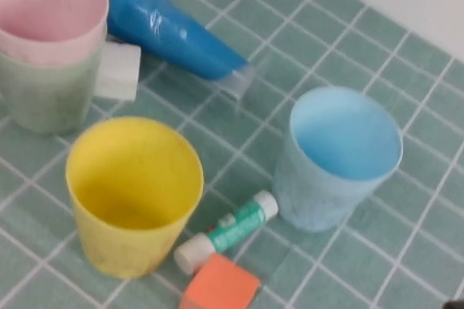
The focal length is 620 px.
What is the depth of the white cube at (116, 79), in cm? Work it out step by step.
Physical size ≈ 4.4 cm
Endpoints: (113, 99), (122, 43)
Size in pixels = √((122 - 113)² + (99 - 43)²) = 57 px
Distance = focal length · physical size / size in pixels = 620 · 4.4 / 57 = 47.9 cm
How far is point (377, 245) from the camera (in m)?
0.478
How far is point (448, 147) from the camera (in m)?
0.553
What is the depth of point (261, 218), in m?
0.445
